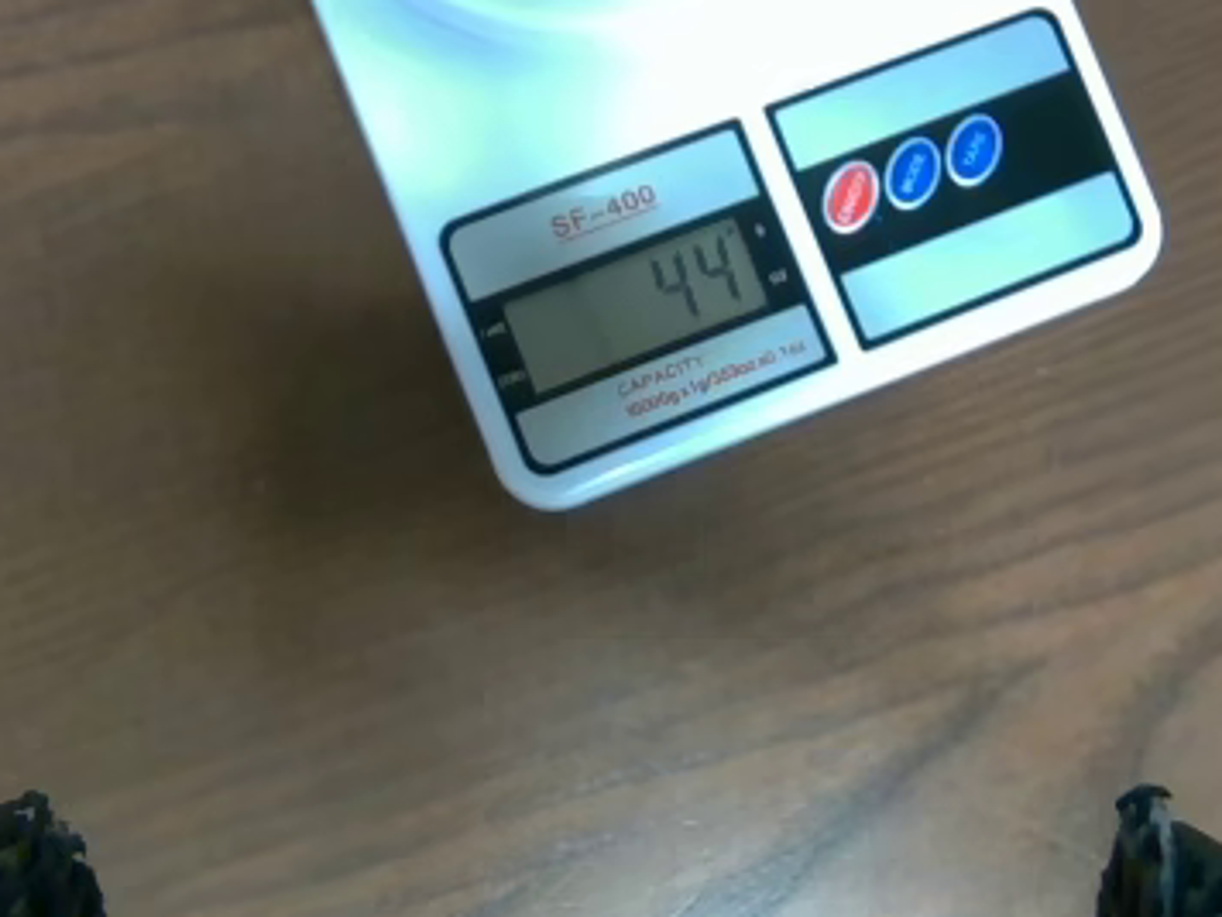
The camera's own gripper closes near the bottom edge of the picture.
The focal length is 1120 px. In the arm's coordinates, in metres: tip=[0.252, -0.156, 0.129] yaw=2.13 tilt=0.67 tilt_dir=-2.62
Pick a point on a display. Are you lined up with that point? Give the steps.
Display: pixel (667, 293)
Going straight down, the gripper lands at: (573, 793)
Offset right in the image ≈ 0.017 m
Offset up in the image ≈ 0.099 m
Image right, in the arm's axes = (cos(yaw), sin(yaw)) = (cos(2.13), sin(2.13)) = (-0.531, 0.848)
Image up, in the arm's axes = (-sin(yaw), cos(yaw)) = (-0.848, -0.531)
Move = offset right * image right + offset up * image up = 0.017 * (-0.531, 0.848) + 0.099 * (-0.848, -0.531) = (-0.093, -0.038) m
Target = tip + move = (0.252, -0.156) + (-0.093, -0.038) = (0.159, -0.194) m
Distance to move = sqrt((-0.093)^2 + (-0.038)^2) = 0.100 m
Lined up (within 0.02 m)? 0.100 >= 0.02, so no
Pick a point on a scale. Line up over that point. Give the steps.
Scale: pixel (767, 176)
Going straight down, the gripper lands at: (573, 793)
Offset right in the image ≈ 0.038 m
Offset up in the image ≈ 0.125 m
Image right, in the arm's axes = (cos(yaw), sin(yaw)) = (cos(2.13), sin(2.13)) = (-0.531, 0.848)
Image up, in the arm's axes = (-sin(yaw), cos(yaw)) = (-0.848, -0.531)
Move = offset right * image right + offset up * image up = 0.038 * (-0.531, 0.848) + 0.125 * (-0.848, -0.531) = (-0.126, -0.034) m
Target = tip + move = (0.252, -0.156) + (-0.126, -0.034) = (0.126, -0.190) m
Distance to move = sqrt((-0.126)^2 + (-0.034)^2) = 0.131 m
Lined up to begin with (within 0.02 m)? 0.131 >= 0.02, so no
